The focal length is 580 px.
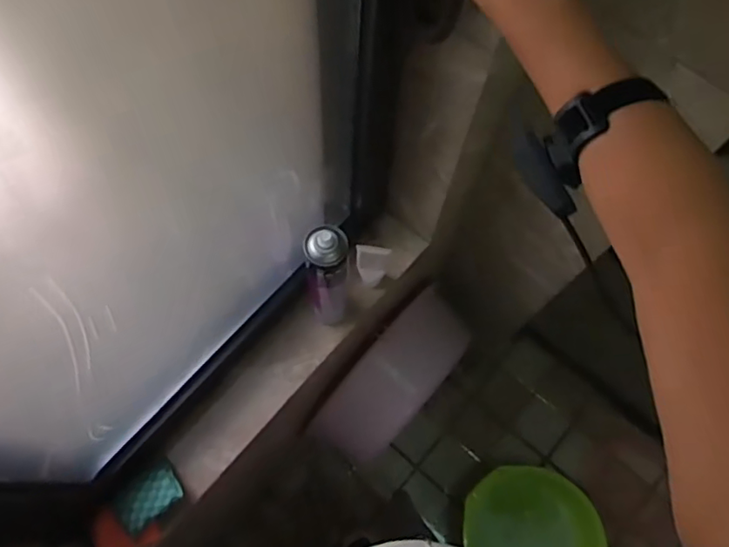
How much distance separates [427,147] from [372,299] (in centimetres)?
32.9

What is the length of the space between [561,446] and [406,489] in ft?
1.679

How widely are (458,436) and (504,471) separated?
0.629ft

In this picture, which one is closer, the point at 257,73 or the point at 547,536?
the point at 257,73

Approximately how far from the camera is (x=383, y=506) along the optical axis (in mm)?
1801

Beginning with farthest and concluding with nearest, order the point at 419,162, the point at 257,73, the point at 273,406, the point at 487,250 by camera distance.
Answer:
the point at 487,250
the point at 273,406
the point at 419,162
the point at 257,73

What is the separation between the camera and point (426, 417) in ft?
6.073

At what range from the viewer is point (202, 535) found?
1.605 metres

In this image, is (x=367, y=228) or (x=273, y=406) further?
(x=367, y=228)

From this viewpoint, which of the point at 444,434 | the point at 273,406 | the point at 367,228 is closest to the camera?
the point at 273,406

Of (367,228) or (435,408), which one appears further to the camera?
(435,408)

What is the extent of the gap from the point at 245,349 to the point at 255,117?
1.434ft

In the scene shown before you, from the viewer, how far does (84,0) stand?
75.6 centimetres

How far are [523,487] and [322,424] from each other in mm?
715

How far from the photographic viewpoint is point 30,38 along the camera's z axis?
2.403ft

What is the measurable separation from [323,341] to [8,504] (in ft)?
1.747

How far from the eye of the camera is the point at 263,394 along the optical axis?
3.325 ft

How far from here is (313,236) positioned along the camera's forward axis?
797 mm

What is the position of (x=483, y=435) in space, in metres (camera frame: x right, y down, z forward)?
(0.378, 0.517, 1.876)

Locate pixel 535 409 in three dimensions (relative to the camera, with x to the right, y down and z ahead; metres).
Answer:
(0.541, 0.433, 1.883)

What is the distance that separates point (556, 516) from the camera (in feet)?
5.691

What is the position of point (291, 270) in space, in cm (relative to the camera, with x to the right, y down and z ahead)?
(-12.9, -0.5, 101.7)

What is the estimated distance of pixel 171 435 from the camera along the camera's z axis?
0.991 m
